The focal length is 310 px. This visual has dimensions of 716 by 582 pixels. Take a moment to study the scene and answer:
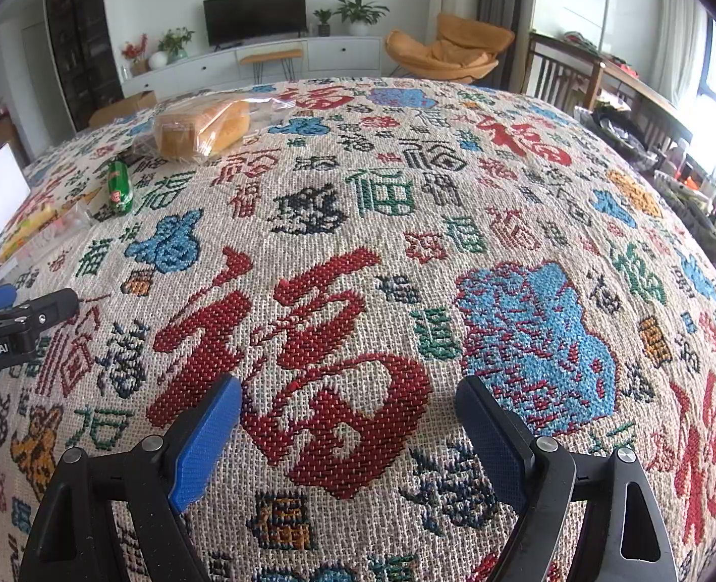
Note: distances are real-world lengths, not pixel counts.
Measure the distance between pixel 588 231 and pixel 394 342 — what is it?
7.26 inches

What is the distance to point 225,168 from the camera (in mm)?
225

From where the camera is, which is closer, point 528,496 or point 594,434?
point 528,496

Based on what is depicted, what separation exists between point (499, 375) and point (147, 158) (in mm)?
361

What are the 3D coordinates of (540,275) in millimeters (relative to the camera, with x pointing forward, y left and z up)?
(159, -106, 9)

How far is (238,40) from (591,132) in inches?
109.91

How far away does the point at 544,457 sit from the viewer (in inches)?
2.41

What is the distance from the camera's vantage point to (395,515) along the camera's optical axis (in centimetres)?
8.7

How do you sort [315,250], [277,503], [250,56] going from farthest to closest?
[250,56] > [315,250] > [277,503]

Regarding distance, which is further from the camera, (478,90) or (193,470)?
(478,90)

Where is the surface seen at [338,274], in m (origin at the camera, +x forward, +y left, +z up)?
(0.155, 0.009, 0.008)

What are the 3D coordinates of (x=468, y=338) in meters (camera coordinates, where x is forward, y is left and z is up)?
(0.133, -0.050, -0.021)

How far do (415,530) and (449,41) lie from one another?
2493mm

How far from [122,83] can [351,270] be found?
3.313 meters

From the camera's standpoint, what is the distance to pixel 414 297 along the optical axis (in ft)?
0.484

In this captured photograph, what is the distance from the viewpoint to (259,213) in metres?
0.187

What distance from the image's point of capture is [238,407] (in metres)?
0.105

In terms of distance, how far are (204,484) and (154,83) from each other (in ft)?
10.449

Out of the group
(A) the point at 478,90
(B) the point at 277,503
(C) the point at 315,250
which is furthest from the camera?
(A) the point at 478,90

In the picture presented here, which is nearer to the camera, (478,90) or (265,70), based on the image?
(478,90)

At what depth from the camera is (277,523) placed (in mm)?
83

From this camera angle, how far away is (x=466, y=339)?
13.3 centimetres

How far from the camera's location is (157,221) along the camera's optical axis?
0.183m
